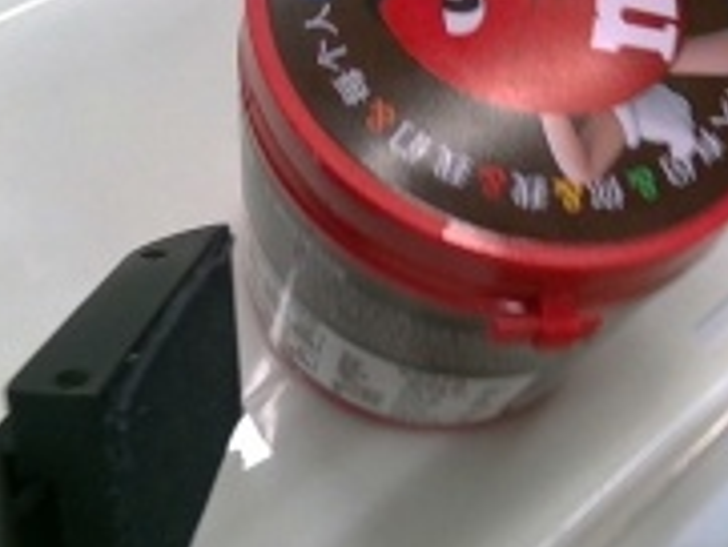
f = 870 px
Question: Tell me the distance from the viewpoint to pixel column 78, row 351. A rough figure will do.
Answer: 0.08 m.

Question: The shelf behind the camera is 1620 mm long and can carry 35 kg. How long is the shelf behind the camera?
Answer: The shelf behind the camera is 1620 mm long.

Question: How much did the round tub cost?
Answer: I can't tell the price of the tub from this photo.

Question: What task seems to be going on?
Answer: Probably reaching for a round container

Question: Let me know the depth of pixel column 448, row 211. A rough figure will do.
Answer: 0.09 m.

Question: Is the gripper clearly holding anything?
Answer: No, its one visible black finger is right beside a round tub, but no clear grip can be seen.

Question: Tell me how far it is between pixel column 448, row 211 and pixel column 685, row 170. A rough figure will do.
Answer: 0.03 m.

